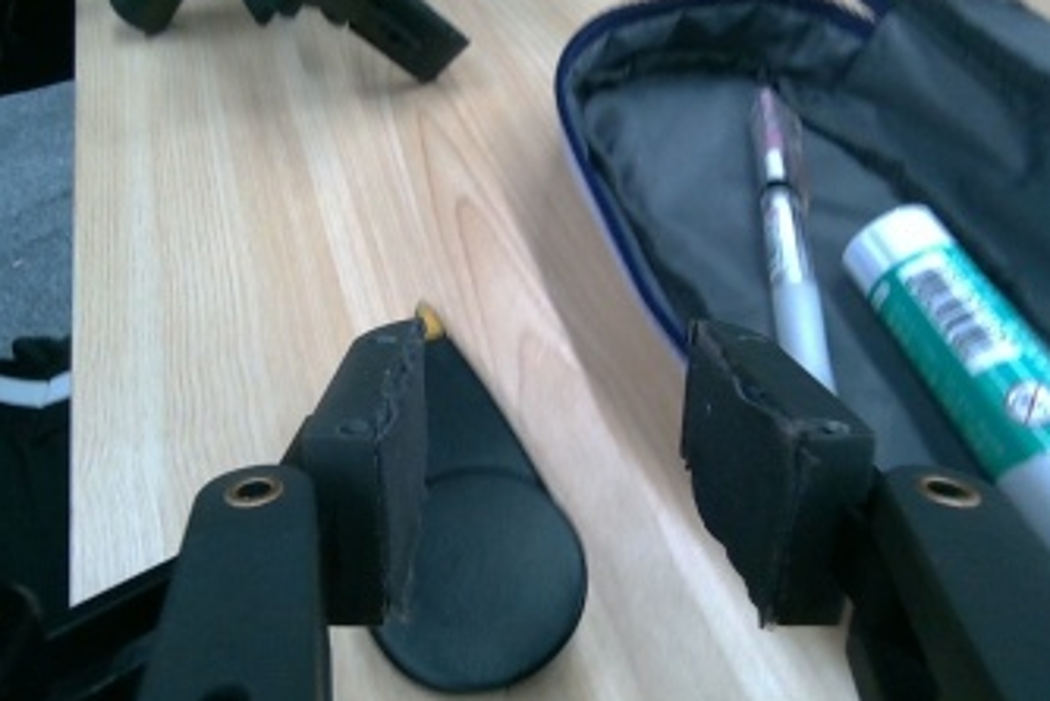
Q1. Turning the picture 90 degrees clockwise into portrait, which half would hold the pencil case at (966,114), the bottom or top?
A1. bottom

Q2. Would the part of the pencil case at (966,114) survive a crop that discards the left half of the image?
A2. yes

